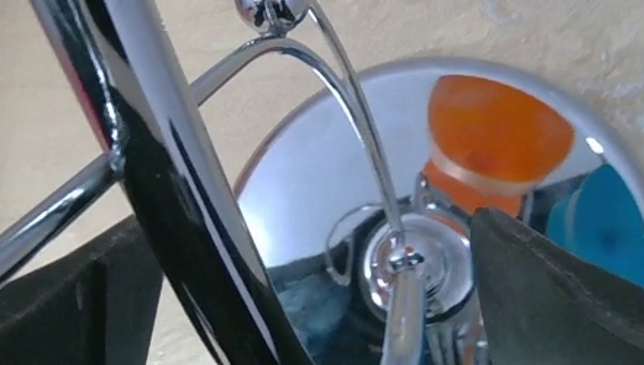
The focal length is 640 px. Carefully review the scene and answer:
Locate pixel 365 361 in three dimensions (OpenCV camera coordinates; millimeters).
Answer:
(14, 56, 202)

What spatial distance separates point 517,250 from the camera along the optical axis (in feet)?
0.385

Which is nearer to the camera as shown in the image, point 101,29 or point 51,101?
point 101,29

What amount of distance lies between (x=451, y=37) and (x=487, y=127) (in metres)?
0.040

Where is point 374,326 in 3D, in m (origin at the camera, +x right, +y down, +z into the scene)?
(0.017, 0.046, 0.204)

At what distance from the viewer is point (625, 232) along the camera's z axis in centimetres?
19.2

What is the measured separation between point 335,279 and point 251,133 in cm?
6.8

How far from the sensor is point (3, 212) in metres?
0.273

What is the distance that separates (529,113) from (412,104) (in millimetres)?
39

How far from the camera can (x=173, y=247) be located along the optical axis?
8.6 centimetres

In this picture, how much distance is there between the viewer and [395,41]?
236mm

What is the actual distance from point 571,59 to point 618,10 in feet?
0.076

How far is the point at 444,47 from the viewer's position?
0.229 m

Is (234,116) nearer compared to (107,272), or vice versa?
(107,272)

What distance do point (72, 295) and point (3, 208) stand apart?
0.204 m

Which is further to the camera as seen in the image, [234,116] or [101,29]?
[234,116]

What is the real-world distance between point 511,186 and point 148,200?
14.8 cm

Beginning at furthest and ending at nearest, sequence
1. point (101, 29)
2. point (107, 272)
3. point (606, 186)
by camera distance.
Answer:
point (606, 186), point (107, 272), point (101, 29)

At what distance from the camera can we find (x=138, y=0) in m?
0.076

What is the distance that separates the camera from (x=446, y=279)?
0.653ft

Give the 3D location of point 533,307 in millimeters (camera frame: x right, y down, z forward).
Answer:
(36, 21, 107)

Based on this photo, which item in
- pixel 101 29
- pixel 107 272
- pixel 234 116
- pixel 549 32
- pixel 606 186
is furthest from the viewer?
pixel 234 116

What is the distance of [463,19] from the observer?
0.752ft
